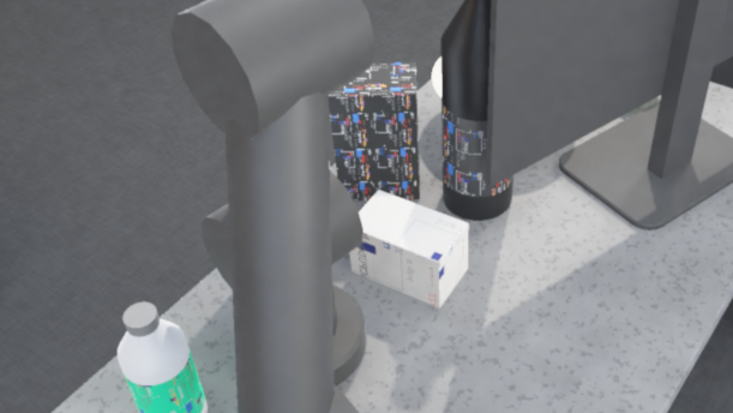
Length of the straight line joining the bottle at pixel (x=469, y=108) and the box at pixel (x=410, y=249) (inches)?
=> 6.6 in
Has the spot at pixel (x=397, y=121) got more than 100 in of space between it and the camera? True or false?
=> false
Camera distance of the spot at pixel (x=470, y=160) (inches)?
=> 40.8 in
How far into the scene is the box at pixel (x=410, y=249), counting from the camera (inches)?
=> 38.1 in
How far apart, point to point, are the monitor at pixel (x=642, y=29) and the spot at pixel (x=397, y=121) (inches)?
=> 11.6 in
